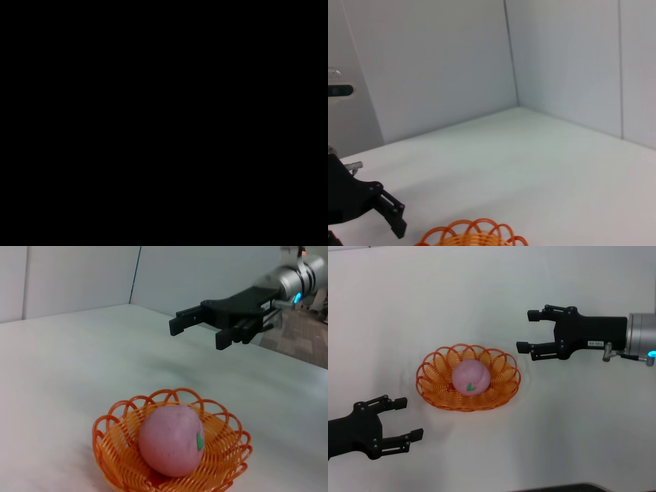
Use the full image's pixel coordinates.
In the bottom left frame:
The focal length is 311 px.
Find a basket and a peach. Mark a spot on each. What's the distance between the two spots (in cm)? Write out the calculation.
Basket: at (115, 451), depth ≈ 26.6 cm
Peach: at (172, 440), depth ≈ 25.1 cm
Difference across the image ≈ 4.9 cm
Depth difference = 26.6 - 25.1 = 1.5 cm
Total distance = √(difference across the image² + depth difference²) = √(4.9² + 1.5²) = 5.1 cm
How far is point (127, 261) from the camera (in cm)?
80.5
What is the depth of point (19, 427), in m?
0.295
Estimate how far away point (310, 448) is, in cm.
38.5
